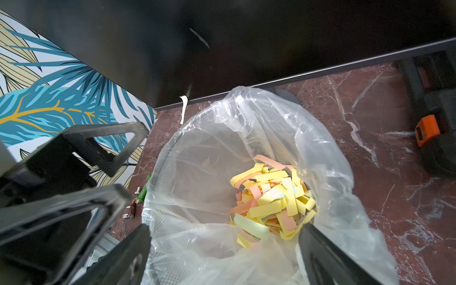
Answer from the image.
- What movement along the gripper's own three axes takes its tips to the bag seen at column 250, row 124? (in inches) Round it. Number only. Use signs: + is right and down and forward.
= [1, 0, 6]
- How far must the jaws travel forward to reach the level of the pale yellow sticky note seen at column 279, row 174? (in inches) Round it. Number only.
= 9
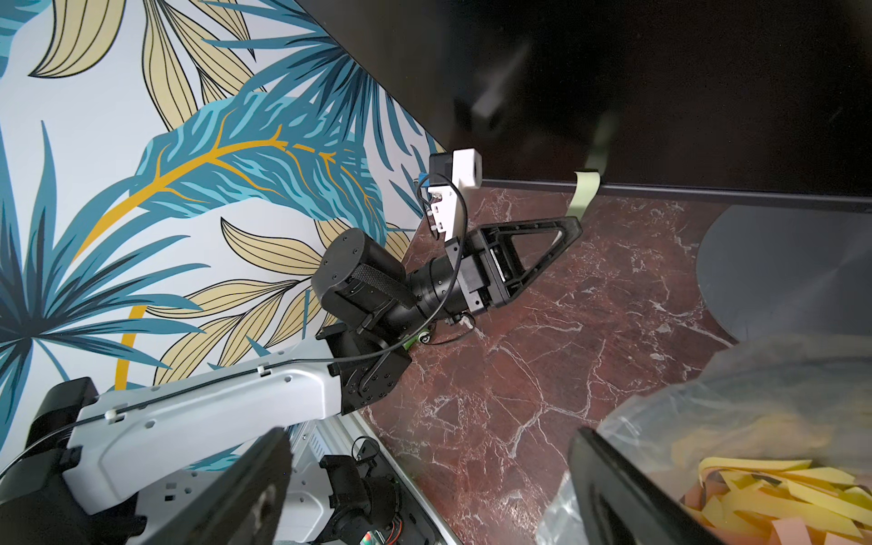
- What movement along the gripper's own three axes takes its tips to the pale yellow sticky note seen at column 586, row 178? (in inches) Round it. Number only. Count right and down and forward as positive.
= [5, -1, 8]
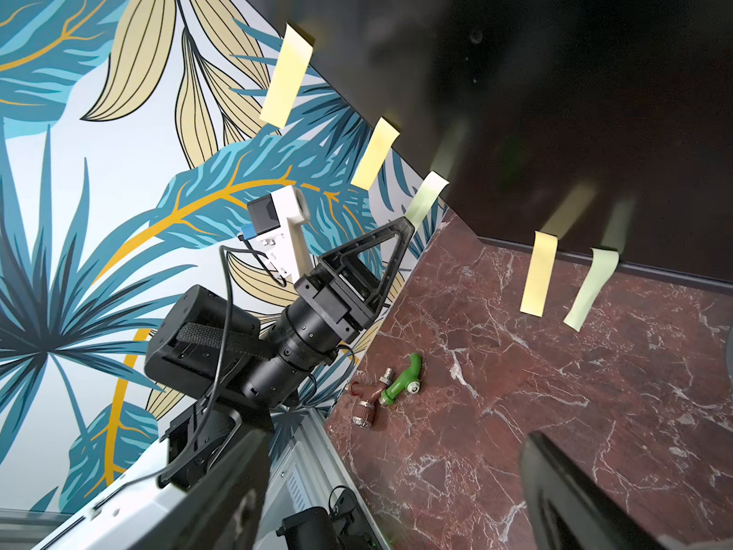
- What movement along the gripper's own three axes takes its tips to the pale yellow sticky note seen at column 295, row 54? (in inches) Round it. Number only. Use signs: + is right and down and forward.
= [-3, -5, 8]
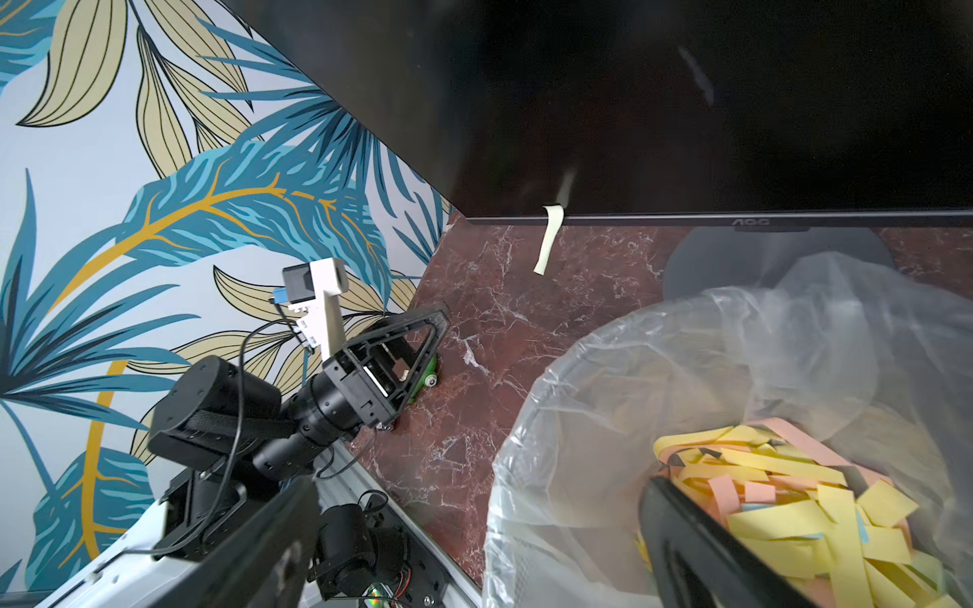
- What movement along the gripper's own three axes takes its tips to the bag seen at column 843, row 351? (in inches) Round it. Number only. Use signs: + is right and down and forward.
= [6, 0, 2]
